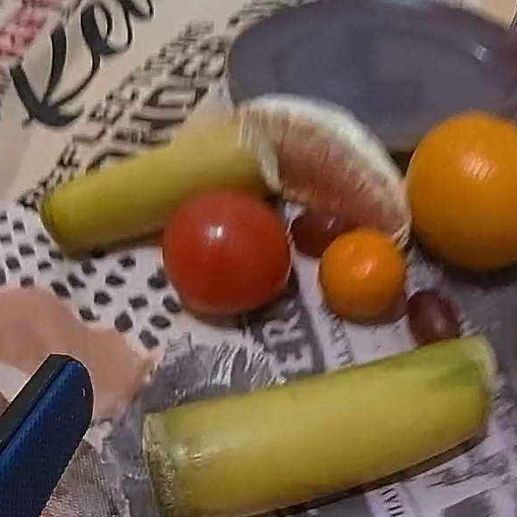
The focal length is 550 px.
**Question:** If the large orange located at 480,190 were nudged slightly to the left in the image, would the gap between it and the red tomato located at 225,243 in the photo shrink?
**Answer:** yes

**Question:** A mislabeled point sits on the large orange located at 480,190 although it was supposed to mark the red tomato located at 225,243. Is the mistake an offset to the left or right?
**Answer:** right

